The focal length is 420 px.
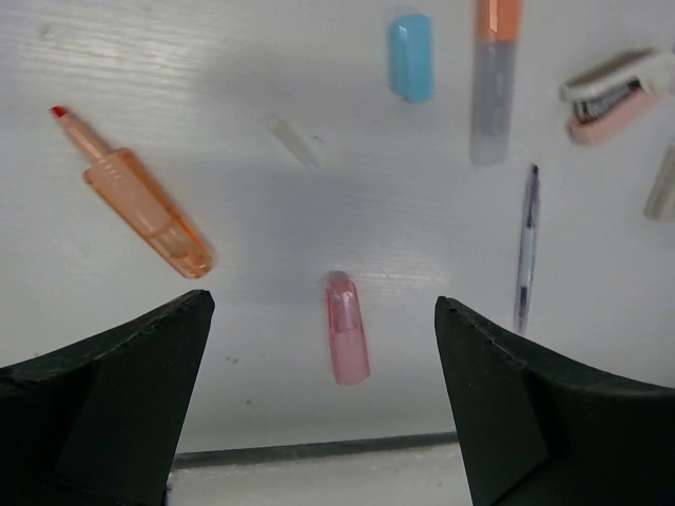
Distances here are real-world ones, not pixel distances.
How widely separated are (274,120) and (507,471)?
0.207 m

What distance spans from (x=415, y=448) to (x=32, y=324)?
1.010 feet

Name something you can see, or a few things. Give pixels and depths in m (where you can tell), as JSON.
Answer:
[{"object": "orange highlighter", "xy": [149, 211], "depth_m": 0.227}, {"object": "pink highlighter", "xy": [347, 342], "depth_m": 0.294}, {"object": "blue cap", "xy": [410, 58], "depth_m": 0.228}, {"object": "small clear cap", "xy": [292, 140]}, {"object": "thin pen", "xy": [526, 248], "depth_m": 0.309}]

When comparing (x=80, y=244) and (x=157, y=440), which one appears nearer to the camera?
(x=157, y=440)

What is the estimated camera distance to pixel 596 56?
27.0 centimetres

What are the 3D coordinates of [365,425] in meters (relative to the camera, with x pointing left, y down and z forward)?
(-0.023, 0.141, 0.345)

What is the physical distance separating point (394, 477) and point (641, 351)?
0.268 meters

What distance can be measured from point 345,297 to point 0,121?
0.213 metres

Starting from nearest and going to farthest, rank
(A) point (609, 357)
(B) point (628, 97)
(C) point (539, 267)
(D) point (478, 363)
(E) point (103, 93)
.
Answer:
(D) point (478, 363)
(E) point (103, 93)
(B) point (628, 97)
(C) point (539, 267)
(A) point (609, 357)

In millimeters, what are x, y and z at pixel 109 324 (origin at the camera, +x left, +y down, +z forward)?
(143, 42, 257)

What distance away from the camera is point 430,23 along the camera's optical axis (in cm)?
23.7

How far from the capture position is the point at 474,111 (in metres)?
0.261

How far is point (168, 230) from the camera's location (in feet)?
0.771

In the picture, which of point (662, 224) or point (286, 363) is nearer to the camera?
point (286, 363)

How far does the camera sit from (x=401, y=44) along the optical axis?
227mm

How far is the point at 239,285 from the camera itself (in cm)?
27.0

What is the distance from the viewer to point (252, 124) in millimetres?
235

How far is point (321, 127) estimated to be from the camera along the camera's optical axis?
24.4 centimetres
